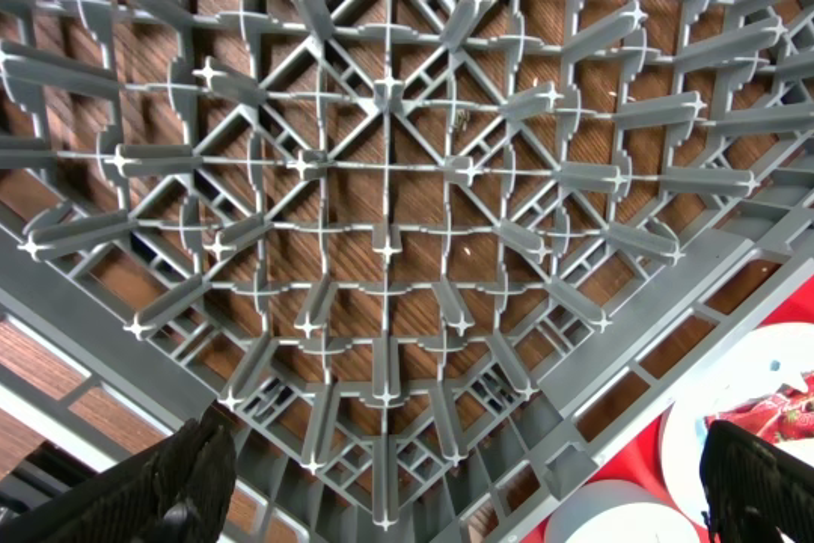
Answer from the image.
### What depth would a depth sensor at the camera report for the red wrapper?
Options: 36.8 cm | 70.7 cm
36.8 cm

### The red wrapper: left or right of the hand?
Options: right | left
right

